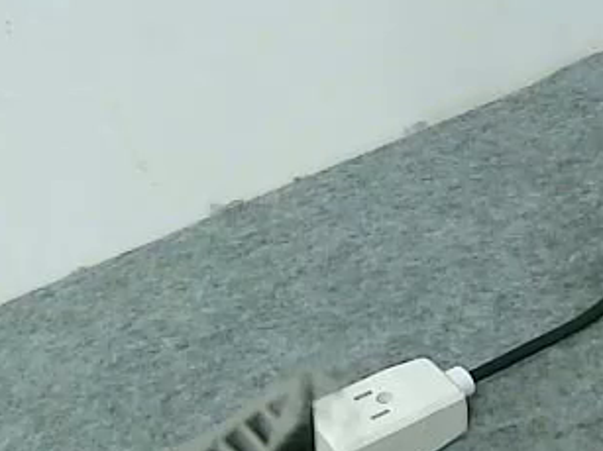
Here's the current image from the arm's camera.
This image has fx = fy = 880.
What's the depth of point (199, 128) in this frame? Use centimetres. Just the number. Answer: 47.3
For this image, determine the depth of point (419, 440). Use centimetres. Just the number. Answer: 28.8
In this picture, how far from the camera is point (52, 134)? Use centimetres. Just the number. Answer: 45.3
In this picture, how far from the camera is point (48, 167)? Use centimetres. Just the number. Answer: 45.9
